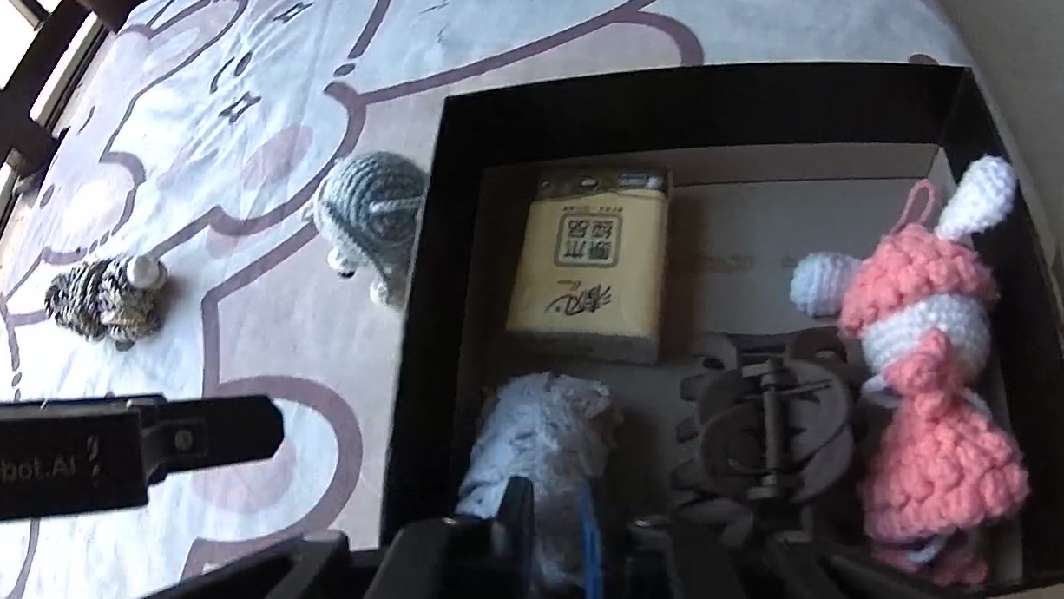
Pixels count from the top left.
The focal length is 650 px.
Q: Quick check: is the yellow tissue pack more than 3.6 cm wide? Answer in JSON.
A: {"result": true}
Q: depth check: moving the black box at x=868, y=120 to the pink crochet rabbit, does it go closer to the camera or farther from it? Answer in JSON.
A: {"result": "closer"}
Q: Against the yellow tissue pack, is the pink crochet rabbit nearer to or farther from the camera? Reply closer or farther. Answer in JSON.
A: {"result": "closer"}
Q: one word, left or right: which side of the yellow tissue pack is the pink crochet rabbit on in the picture? Answer in JSON.
A: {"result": "right"}
